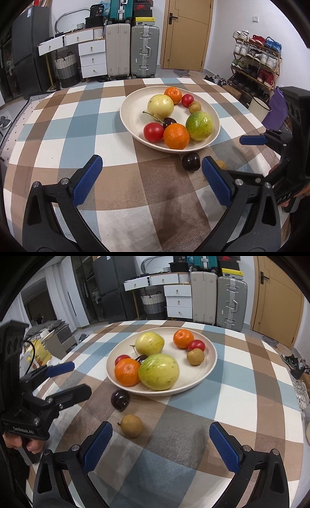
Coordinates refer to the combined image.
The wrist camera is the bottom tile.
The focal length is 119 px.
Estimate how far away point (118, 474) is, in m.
0.118
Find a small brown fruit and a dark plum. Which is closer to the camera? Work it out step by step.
Small brown fruit: pixel (132, 426), depth ≈ 13.7 cm
Dark plum: pixel (120, 400), depth ≈ 16.6 cm
Comparison: 13.7 < 16.6
Closer: small brown fruit
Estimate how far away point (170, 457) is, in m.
0.128
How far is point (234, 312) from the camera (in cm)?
105.3
